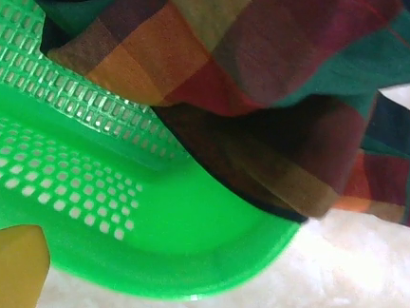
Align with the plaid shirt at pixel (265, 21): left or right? right
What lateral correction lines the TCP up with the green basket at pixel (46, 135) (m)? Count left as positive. +0.111
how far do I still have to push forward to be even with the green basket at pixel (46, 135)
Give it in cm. 12.2
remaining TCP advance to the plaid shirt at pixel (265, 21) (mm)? 58
